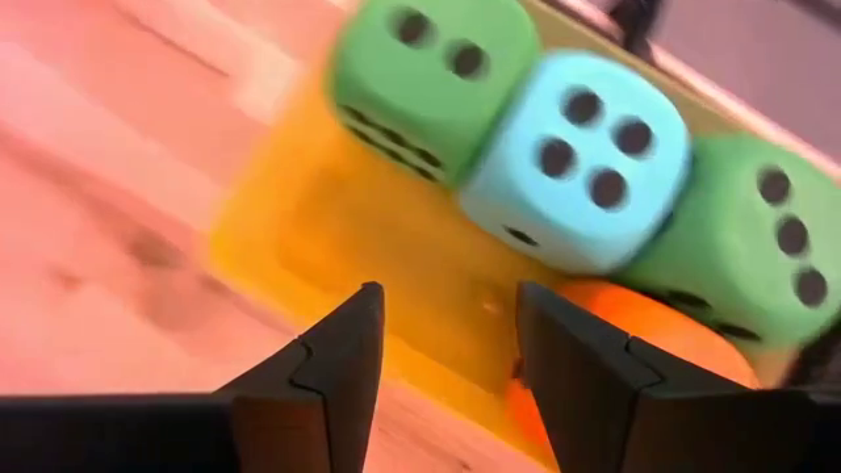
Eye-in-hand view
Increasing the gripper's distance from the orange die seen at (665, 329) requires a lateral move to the left.
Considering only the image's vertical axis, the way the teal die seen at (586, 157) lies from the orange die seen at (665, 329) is up.
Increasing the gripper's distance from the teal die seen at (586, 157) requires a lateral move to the left.
